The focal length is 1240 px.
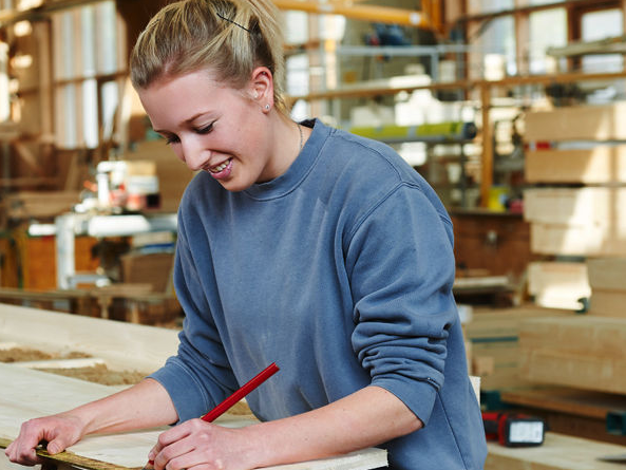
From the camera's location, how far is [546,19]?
13.4 meters

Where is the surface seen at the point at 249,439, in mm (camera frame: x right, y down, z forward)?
(-81, 263, 1593)

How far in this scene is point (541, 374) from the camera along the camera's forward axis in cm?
516

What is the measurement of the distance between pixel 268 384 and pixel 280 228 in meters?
0.25

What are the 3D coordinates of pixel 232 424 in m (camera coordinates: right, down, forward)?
(-0.14, 0.32, 2.09)

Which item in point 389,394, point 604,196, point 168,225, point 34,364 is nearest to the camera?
point 389,394

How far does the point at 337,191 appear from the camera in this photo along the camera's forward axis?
1711 millimetres

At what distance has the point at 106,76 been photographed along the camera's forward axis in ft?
73.4

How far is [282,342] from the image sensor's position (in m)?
1.79

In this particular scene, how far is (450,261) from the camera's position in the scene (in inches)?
65.8

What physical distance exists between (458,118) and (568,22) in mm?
2021

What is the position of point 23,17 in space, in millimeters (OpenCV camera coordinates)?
(-4727, -3559, 20074)

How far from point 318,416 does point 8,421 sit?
0.71 meters

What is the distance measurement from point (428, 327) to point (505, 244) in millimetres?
9759

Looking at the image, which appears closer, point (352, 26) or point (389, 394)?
point (389, 394)

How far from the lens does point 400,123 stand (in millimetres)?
12157

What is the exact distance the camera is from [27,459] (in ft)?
5.85

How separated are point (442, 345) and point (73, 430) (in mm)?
573

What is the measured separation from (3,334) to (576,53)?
5.76 m

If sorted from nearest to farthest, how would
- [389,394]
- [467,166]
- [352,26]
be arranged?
1. [389,394]
2. [467,166]
3. [352,26]

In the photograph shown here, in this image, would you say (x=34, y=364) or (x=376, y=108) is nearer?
(x=34, y=364)

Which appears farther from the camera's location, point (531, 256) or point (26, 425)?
point (531, 256)

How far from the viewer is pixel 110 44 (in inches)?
879
